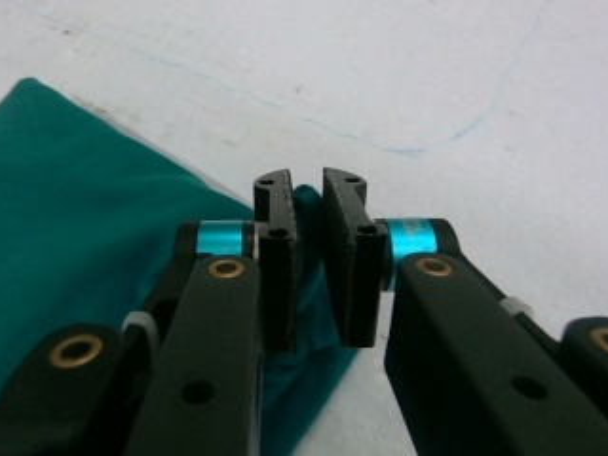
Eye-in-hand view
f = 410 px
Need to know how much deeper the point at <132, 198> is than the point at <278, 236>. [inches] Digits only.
3.0
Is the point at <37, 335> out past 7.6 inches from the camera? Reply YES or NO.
NO
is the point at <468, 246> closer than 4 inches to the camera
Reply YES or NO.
NO
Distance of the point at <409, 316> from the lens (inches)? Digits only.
2.9
